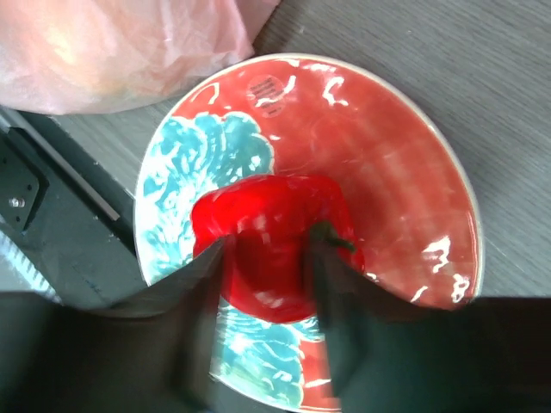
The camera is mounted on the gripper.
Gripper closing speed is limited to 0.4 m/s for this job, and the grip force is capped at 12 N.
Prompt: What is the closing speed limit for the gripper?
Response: 0.4 m/s

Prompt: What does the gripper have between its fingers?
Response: A red pepper

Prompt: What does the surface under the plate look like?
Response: It is a gray surface with a streaky, wood-grain look.

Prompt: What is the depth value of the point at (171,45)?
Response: 142 mm or so.

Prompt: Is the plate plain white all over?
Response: No, it's patterned.

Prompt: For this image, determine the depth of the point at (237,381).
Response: Looks like 229 mm.

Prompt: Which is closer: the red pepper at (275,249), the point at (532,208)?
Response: Pretty sure it's the red pepper at (275,249).

